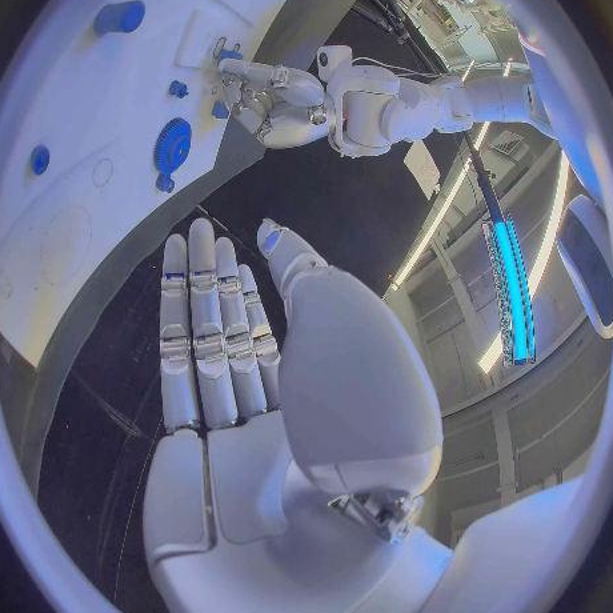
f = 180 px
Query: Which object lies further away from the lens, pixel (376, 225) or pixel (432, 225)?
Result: pixel (432, 225)
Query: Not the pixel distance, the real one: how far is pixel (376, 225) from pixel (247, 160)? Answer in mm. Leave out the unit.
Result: 816
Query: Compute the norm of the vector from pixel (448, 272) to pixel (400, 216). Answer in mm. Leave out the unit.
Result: 1871
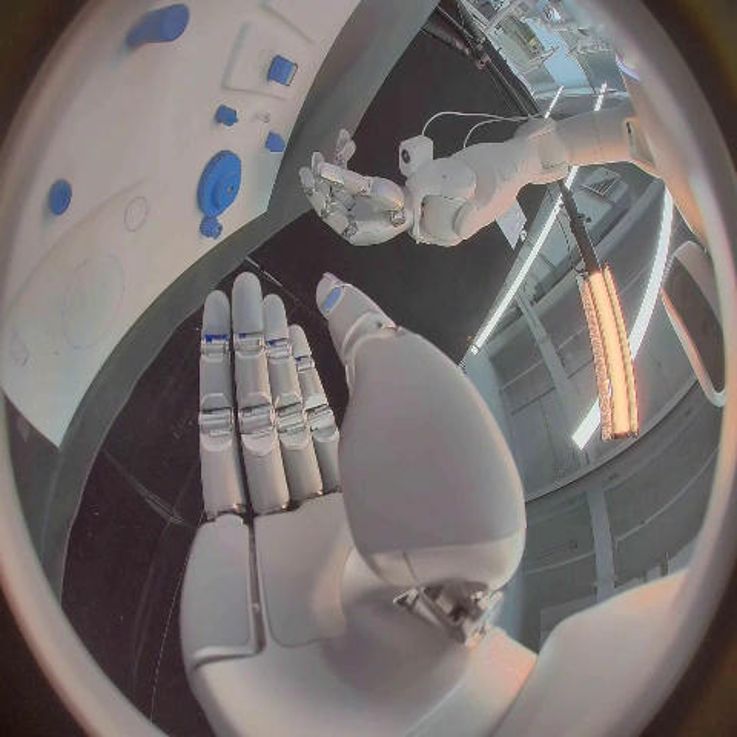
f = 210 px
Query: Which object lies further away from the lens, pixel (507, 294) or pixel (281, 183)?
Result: pixel (507, 294)
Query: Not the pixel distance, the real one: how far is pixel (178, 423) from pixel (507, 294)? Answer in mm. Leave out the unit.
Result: 3032
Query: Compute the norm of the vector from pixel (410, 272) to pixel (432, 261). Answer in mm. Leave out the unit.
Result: 123
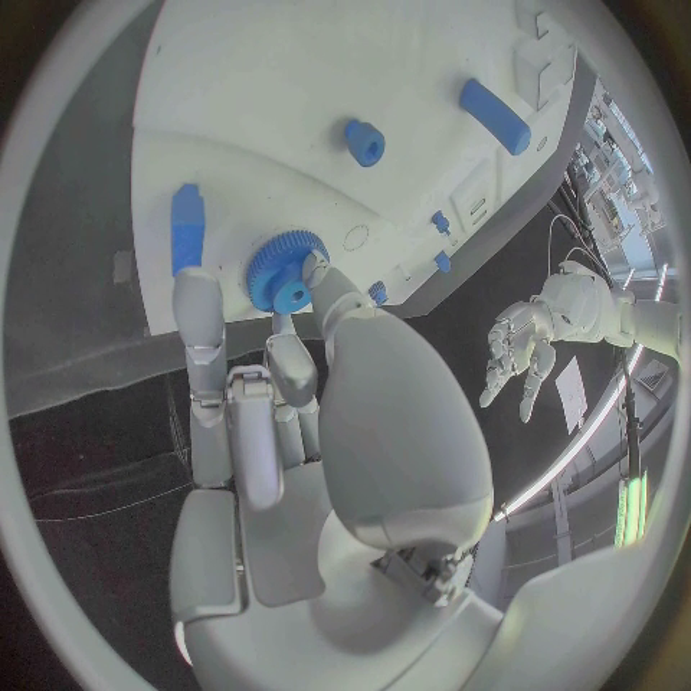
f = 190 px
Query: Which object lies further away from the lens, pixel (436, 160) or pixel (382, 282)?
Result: pixel (382, 282)
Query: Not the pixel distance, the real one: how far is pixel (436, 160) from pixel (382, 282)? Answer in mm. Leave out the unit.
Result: 145
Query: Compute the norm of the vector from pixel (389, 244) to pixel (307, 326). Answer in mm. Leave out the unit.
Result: 125
